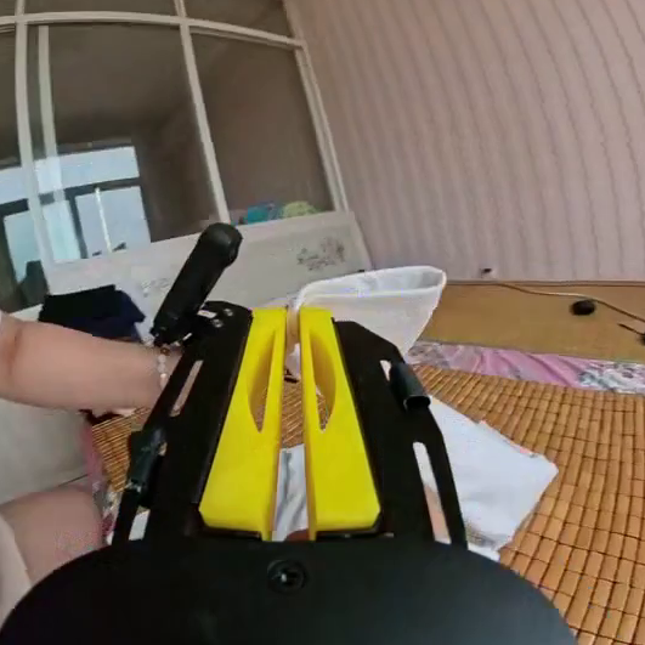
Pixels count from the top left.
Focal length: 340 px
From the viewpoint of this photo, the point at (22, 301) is 4.0 ft away.
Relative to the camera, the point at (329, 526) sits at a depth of 0.2 ft.
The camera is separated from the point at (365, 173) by 7.3 ft.
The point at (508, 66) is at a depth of 4.2 ft.
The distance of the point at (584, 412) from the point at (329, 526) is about 2.6 ft.
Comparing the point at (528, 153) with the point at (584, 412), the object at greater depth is the point at (528, 153).
